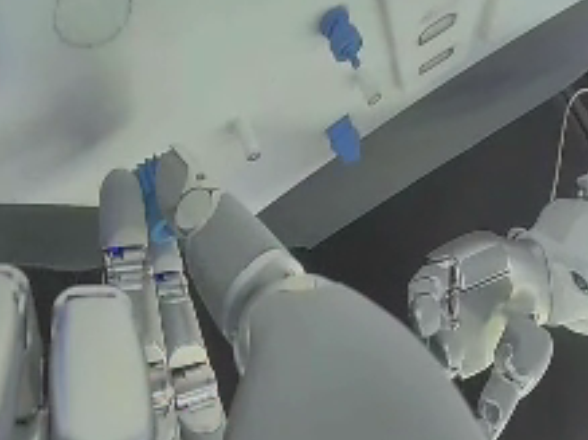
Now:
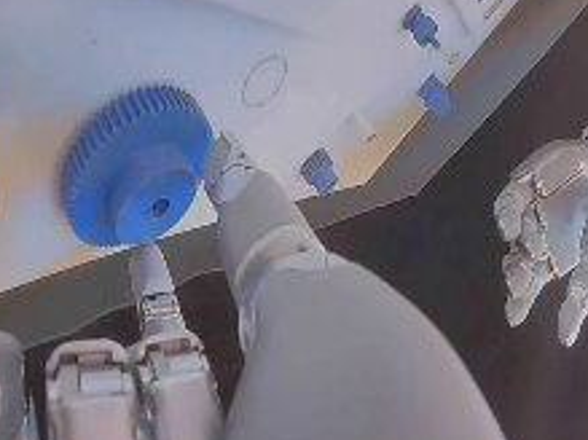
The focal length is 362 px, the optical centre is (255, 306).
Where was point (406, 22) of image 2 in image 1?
[324, 25]
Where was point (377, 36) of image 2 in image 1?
[283, 26]
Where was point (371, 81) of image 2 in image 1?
[267, 87]
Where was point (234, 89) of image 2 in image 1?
[44, 8]
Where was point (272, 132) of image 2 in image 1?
[112, 101]
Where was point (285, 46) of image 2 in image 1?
out of view
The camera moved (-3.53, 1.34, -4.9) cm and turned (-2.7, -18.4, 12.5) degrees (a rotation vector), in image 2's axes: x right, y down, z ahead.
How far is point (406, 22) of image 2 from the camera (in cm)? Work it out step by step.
In image 1: (324, 25)
Lens distortion: too large to triangulate
Depth ≈ 16.7 cm
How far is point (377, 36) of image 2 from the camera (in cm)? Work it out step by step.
In image 1: (283, 26)
Lens distortion: too large to triangulate
Depth ≈ 16.7 cm
